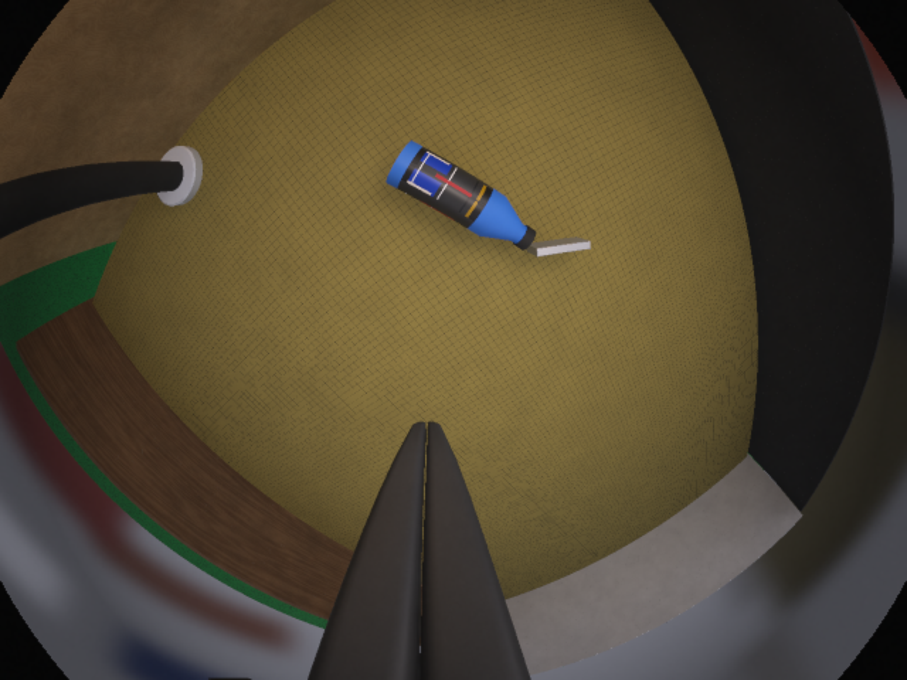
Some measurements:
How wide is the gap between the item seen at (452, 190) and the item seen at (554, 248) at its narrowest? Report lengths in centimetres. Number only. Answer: 1
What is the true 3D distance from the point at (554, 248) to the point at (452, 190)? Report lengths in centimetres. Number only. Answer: 14
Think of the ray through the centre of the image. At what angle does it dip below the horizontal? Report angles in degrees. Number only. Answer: 65
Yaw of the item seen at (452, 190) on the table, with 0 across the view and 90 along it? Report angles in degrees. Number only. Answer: 31
